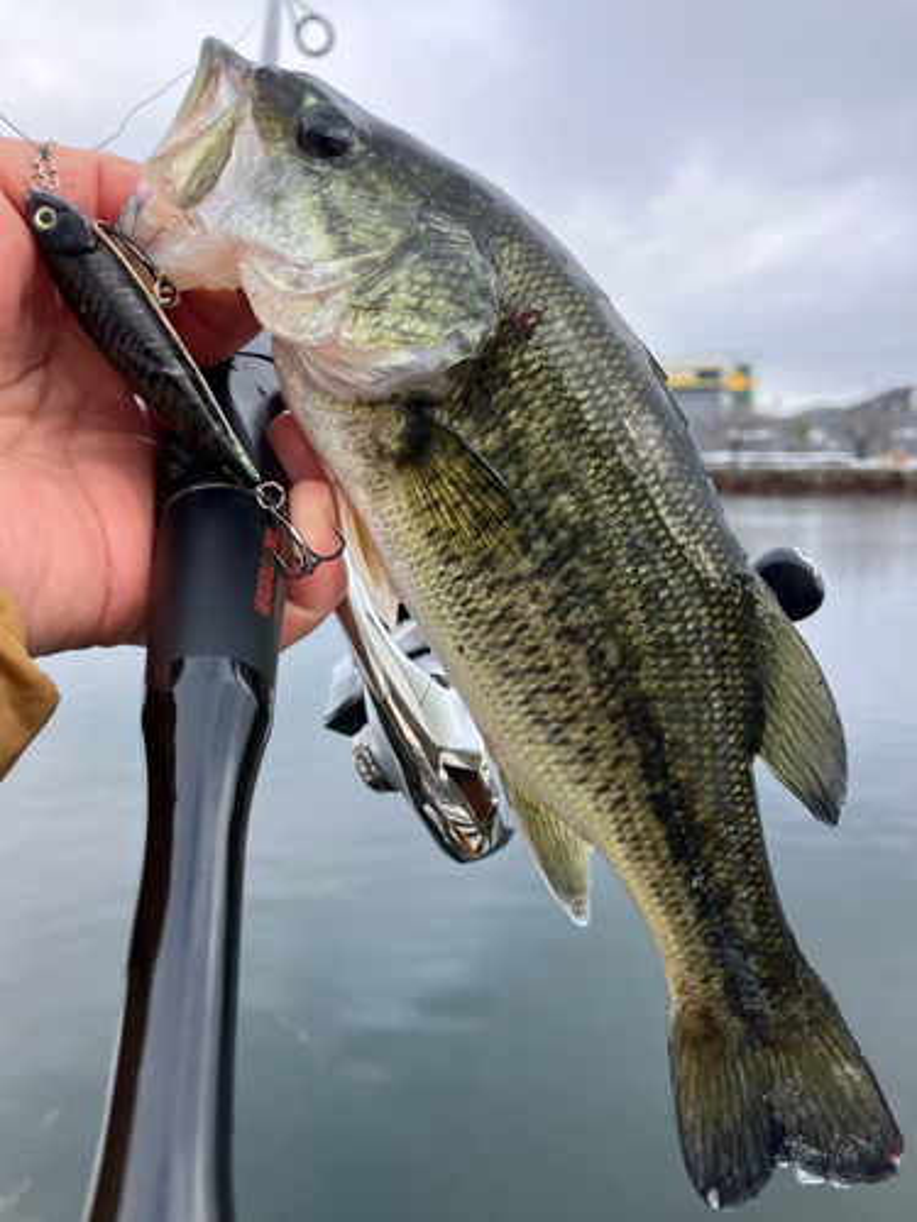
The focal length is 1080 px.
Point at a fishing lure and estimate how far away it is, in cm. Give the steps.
Pixel: (147, 340)
Edges: (30, 179), (314, 570)
Size in pixels = sqrt((314 - 30)^2 + (570 - 179)^2) = 483 px
Actual size ≈ 8.5 cm
Depth = focal length * actual size / size in pixels = 1080 * 8.5 / 483 = 19.0 cm
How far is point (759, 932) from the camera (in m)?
0.23
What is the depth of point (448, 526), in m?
0.22
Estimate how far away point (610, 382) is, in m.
0.22
